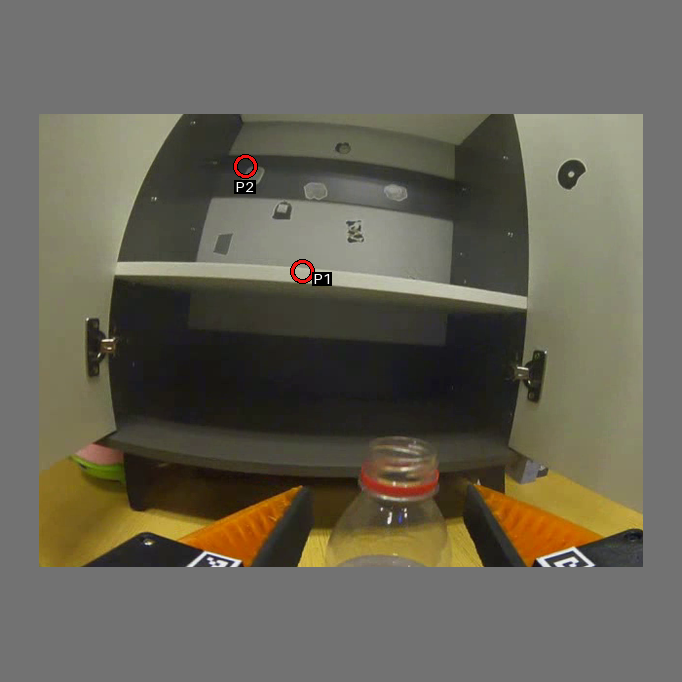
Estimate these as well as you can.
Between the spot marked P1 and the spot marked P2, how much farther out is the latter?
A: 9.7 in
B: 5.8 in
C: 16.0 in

A

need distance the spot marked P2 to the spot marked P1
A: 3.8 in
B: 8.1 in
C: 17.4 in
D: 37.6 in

C

